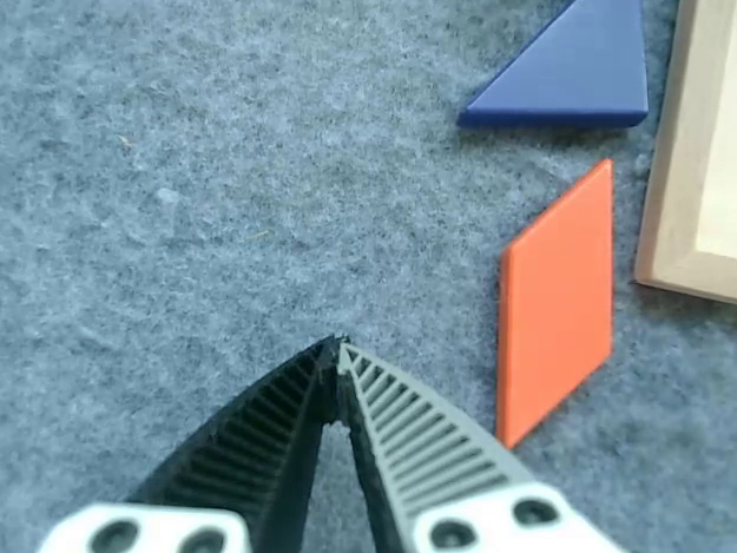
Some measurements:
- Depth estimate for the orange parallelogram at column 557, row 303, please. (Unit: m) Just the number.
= 0.127
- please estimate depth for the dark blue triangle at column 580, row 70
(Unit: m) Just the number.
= 0.131
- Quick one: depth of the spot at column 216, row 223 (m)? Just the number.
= 0.136
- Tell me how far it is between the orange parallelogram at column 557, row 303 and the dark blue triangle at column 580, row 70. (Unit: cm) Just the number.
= 5.8
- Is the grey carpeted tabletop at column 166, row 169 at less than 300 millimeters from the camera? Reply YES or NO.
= YES
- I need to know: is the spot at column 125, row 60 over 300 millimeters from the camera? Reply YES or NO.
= NO
